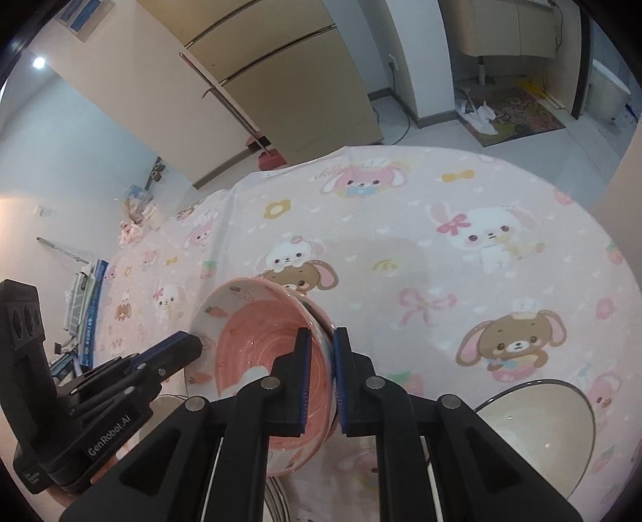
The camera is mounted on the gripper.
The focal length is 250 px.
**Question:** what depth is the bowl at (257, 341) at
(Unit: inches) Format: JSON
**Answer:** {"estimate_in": 6.1}

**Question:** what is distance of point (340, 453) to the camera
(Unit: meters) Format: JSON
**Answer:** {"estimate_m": 0.156}

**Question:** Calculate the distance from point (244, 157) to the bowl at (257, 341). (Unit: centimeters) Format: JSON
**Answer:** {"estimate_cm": 177.6}

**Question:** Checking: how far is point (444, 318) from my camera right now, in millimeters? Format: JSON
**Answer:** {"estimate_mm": 165}

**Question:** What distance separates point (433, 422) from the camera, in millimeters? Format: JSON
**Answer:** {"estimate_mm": 61}

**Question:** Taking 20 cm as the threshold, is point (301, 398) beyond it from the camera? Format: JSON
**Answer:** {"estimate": false}

